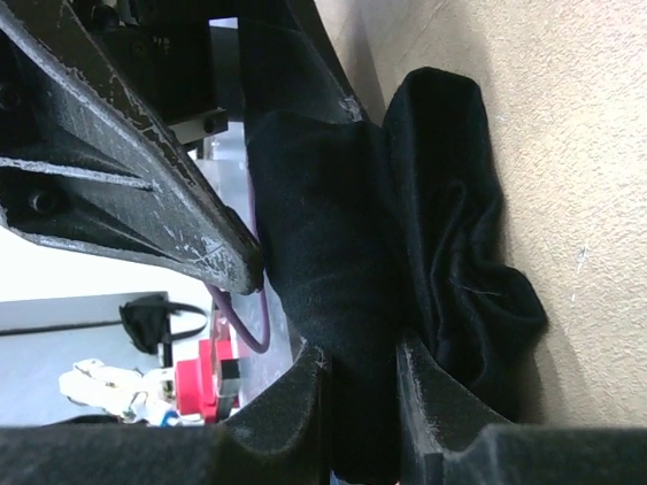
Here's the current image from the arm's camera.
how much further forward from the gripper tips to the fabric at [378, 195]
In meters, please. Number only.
0.025
